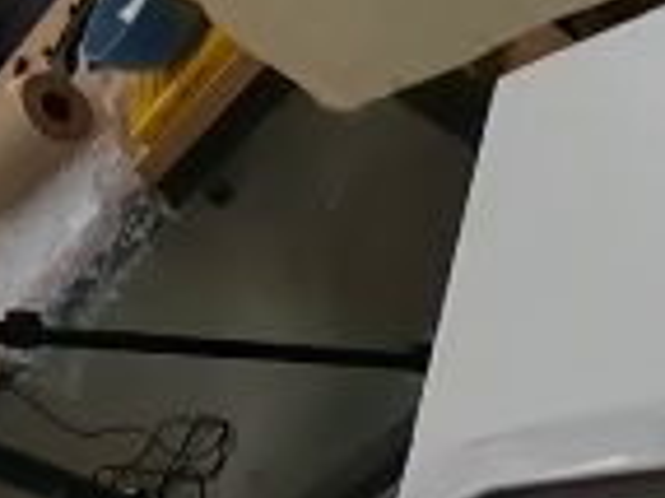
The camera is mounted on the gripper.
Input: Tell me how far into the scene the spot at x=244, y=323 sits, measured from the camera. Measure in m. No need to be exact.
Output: Approximately 2.97 m.
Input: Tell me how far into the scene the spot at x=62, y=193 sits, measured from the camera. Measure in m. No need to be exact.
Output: Approximately 1.56 m.
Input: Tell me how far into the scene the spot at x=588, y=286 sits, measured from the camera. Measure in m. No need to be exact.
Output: Approximately 0.67 m.
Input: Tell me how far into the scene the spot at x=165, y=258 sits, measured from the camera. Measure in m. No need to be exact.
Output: Approximately 3.43 m.
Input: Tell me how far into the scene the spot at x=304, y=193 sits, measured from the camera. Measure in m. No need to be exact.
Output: Approximately 3.01 m.
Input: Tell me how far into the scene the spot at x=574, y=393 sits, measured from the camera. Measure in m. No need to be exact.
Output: Approximately 0.64 m.
